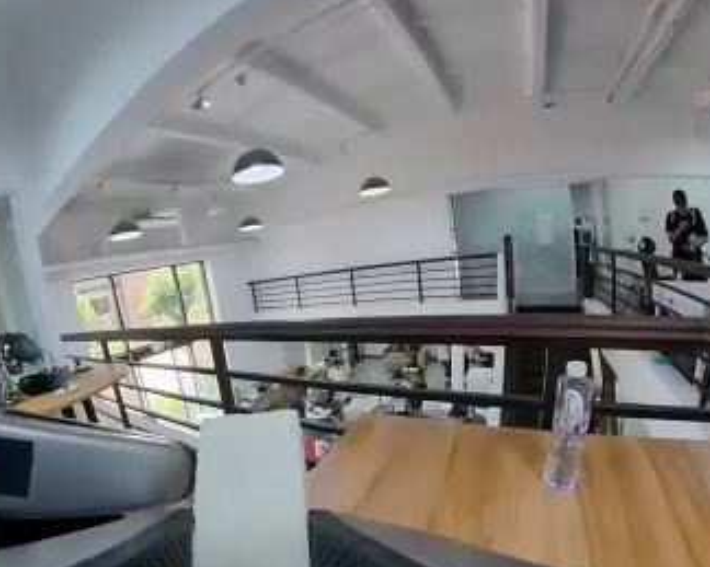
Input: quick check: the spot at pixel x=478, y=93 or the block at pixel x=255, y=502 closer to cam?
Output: The block at pixel x=255, y=502, I think.
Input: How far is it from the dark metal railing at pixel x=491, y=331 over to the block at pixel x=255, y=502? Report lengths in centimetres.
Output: Estimated: 87.6 cm.
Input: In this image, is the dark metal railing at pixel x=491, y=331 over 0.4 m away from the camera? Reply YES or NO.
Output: YES.
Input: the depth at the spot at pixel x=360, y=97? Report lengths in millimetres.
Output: I'd say 4857 mm.
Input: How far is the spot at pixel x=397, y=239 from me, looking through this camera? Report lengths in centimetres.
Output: It's roughly 631.5 cm from the lens.
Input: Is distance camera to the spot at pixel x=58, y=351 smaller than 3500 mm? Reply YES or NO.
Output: YES.
